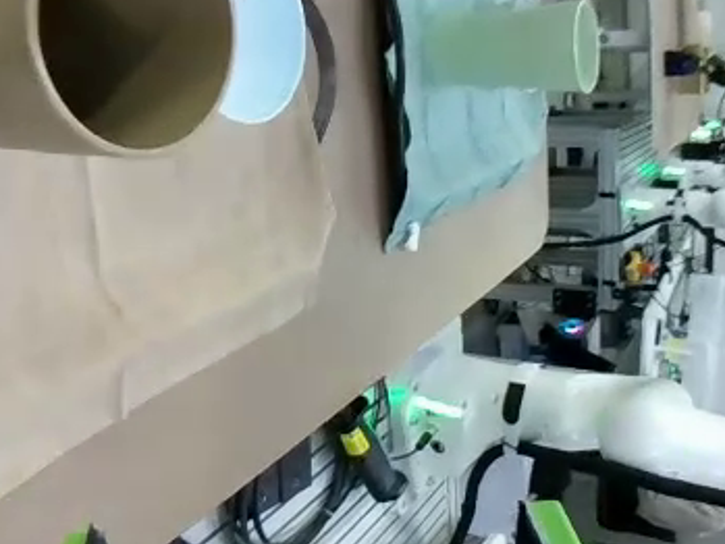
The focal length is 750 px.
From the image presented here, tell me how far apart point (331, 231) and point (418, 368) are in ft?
1.753

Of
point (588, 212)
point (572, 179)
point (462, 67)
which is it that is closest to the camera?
point (462, 67)

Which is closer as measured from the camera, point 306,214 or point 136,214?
point 136,214

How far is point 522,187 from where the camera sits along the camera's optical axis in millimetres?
1015

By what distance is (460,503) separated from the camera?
1288mm

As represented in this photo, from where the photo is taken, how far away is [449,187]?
2.460 ft

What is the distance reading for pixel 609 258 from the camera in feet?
7.648

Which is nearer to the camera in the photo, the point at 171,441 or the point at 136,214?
the point at 136,214

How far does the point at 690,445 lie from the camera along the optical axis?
2.824ft

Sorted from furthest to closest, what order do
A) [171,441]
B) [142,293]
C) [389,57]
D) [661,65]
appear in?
[661,65]
[389,57]
[171,441]
[142,293]

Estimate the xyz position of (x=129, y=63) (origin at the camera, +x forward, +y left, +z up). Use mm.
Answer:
(273, 89, 80)

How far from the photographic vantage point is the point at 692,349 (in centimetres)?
246.5

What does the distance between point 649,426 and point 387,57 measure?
0.556 m

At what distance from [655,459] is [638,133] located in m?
1.825

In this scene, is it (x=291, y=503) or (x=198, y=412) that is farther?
(x=291, y=503)

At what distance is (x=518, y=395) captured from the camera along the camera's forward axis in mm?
994

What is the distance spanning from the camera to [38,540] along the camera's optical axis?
0.387 metres

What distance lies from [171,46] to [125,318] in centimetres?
20.7

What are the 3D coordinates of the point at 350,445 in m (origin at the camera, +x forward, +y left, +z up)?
(0.890, 0.015, -0.208)

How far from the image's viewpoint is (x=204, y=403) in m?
0.506

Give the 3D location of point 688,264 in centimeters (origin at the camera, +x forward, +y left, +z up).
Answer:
(262.9, -121.2, 3.0)

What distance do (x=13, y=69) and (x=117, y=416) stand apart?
0.284 meters

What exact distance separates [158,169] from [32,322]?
0.406 ft
